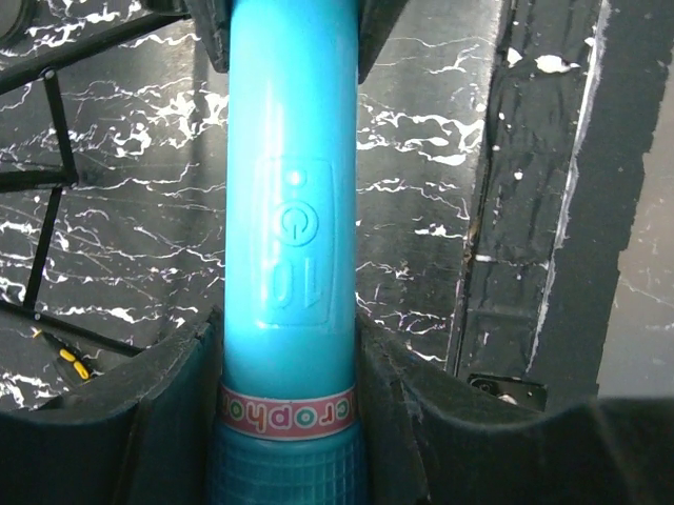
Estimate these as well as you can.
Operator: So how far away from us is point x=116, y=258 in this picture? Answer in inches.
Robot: Maybe 18.4 in.
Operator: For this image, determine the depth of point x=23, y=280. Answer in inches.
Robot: I'd say 19.2 in.
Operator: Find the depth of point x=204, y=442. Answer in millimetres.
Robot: Point x=204, y=442 sits about 108 mm away.
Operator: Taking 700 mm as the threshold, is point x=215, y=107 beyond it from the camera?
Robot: No
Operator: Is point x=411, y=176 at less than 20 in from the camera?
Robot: Yes
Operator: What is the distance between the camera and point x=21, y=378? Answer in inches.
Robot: Roughly 20.4 in from the viewpoint.
